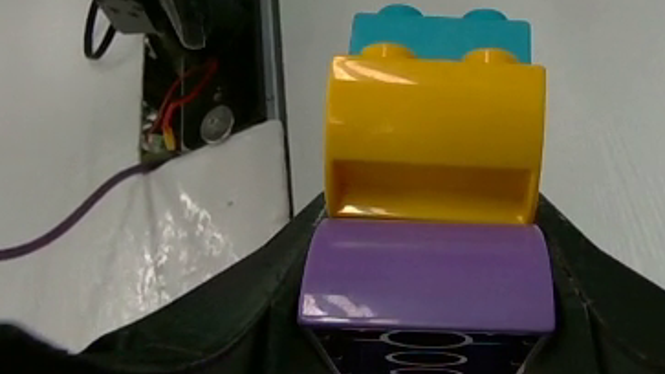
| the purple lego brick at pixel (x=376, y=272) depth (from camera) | 9.5 cm |
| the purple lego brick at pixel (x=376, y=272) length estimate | 3.3 cm |
